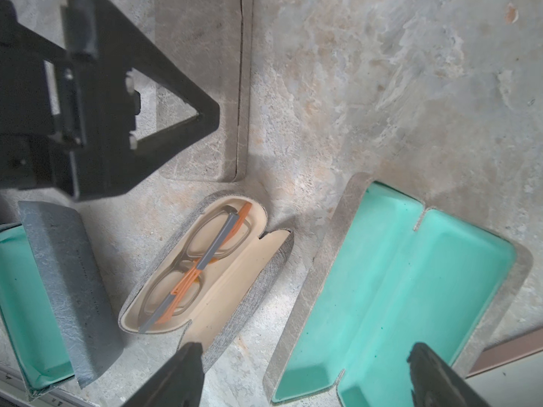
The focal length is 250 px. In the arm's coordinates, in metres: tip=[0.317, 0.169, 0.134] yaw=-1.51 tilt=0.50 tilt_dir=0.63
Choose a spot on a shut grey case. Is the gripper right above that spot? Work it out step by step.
Shut grey case: at (200, 49)
Where the gripper would land: (335, 287)
Error right in the picture ~ -0.116 m
Error up in the picture ~ 0.161 m
Picture right, in the arm's axes = (cos(yaw), sin(yaw)) = (cos(-1.51), sin(-1.51)) = (0.061, -0.998)
Picture up, in the arm's axes = (-sin(yaw), cos(yaw)) = (0.998, 0.061)
Move = error right * picture right + error up * picture up = -0.116 * (0.061, -0.998) + 0.161 * (0.998, 0.061) = (0.154, 0.126) m
Target = tip + move = (0.317, 0.169) + (0.154, 0.126) = (0.471, 0.295) m
Length of the move = sqrt(0.154**2 + 0.126**2) = 0.199 m
Lined up (within 0.02 m)? 0.199 >= 0.02, so no
